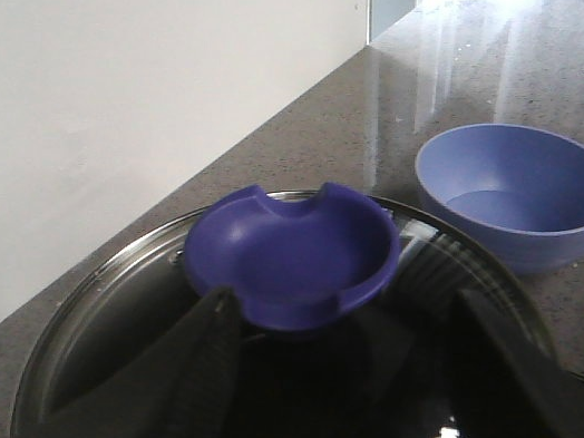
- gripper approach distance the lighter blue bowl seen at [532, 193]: 13 in
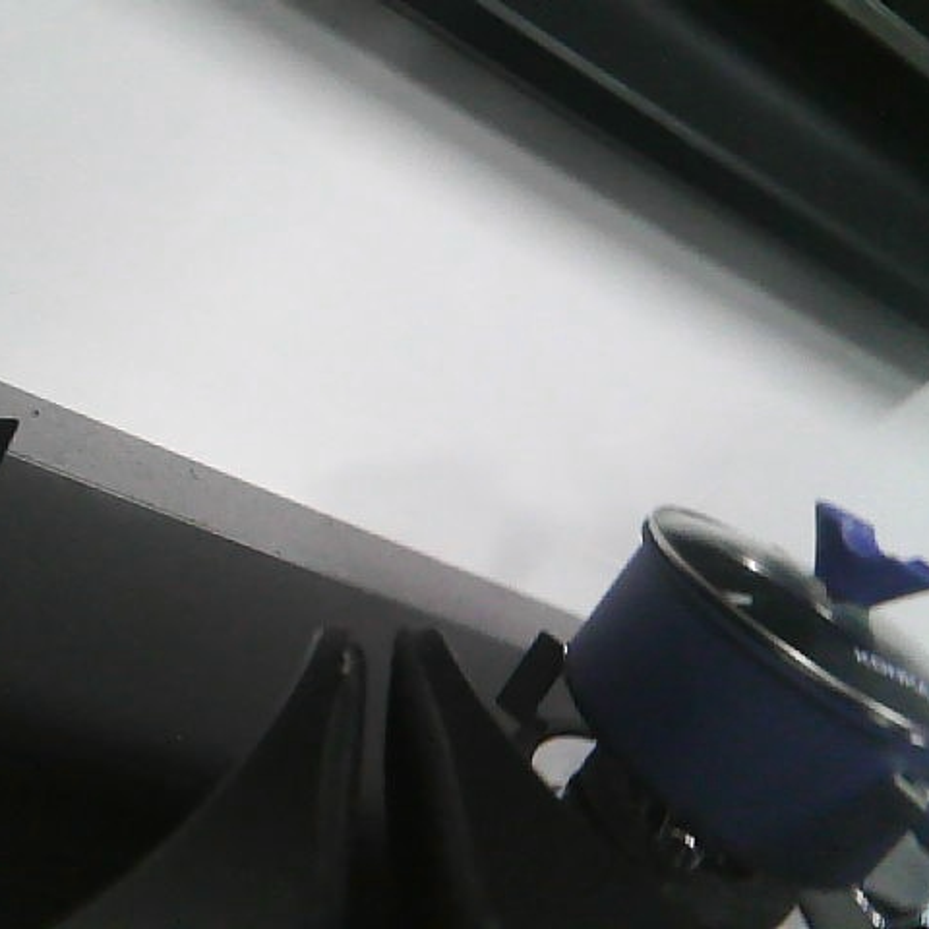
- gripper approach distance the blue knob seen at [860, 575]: 10 in
